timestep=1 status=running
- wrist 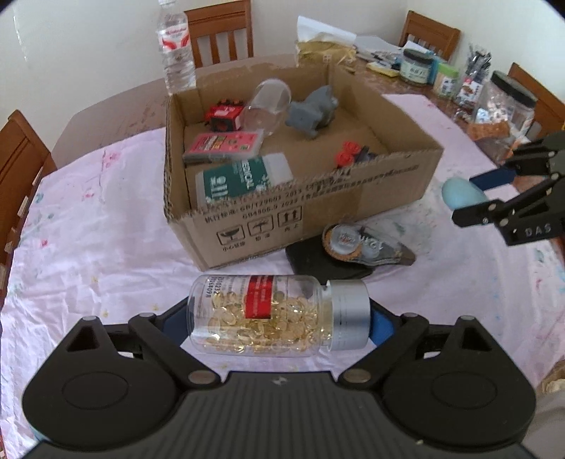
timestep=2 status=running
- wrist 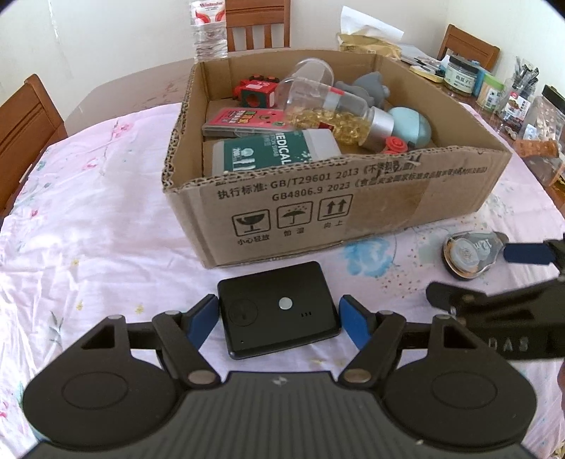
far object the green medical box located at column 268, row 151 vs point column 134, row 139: point column 134, row 139
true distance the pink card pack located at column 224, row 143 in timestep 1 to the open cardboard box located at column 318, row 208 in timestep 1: 149 mm
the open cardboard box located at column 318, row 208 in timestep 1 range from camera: 208 mm
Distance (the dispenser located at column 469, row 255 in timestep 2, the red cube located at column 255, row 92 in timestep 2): 260 mm
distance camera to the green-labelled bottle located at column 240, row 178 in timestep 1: 213 mm
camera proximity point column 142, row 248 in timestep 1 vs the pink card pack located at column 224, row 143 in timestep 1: point column 142, row 248 in timestep 1
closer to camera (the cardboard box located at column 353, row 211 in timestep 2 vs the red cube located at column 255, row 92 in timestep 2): the cardboard box
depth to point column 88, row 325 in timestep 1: 74 mm
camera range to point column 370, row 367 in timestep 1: 63 mm
